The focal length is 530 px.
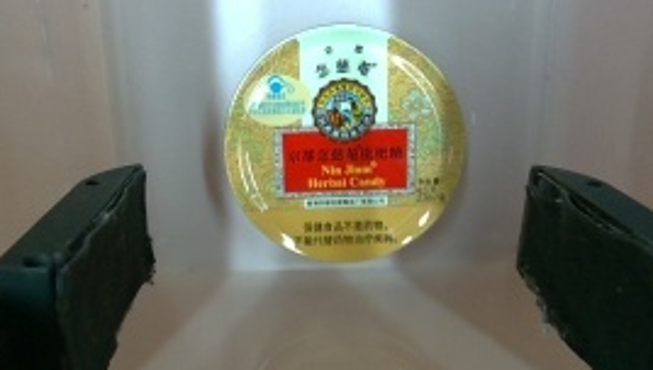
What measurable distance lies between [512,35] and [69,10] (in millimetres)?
139

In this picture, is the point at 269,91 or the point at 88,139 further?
the point at 88,139

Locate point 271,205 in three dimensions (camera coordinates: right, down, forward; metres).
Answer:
(-0.016, 0.006, 0.154)

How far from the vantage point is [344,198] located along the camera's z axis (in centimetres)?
15.6

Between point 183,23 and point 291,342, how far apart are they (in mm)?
102

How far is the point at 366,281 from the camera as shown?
0.591 feet

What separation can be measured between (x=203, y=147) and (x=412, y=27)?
0.08 metres

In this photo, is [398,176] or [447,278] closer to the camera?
[398,176]

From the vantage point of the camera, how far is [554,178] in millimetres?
95

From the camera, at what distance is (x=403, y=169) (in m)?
0.15

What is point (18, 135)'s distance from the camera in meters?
0.17

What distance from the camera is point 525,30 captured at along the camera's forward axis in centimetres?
16.8

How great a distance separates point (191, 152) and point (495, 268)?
0.11 meters

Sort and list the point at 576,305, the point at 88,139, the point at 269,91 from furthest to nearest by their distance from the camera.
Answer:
the point at 88,139
the point at 269,91
the point at 576,305

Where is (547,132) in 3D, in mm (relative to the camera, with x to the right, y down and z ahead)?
(71, -17, 177)

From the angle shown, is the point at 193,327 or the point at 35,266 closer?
the point at 35,266

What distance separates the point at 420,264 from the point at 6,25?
0.16 metres

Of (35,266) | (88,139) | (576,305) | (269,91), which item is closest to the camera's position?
(35,266)

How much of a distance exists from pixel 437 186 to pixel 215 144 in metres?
0.07

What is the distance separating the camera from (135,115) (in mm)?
168

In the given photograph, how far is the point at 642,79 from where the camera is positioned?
17.8 cm

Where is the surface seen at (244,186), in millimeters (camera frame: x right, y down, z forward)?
(-24, 0, 153)

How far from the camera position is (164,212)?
17.7 centimetres
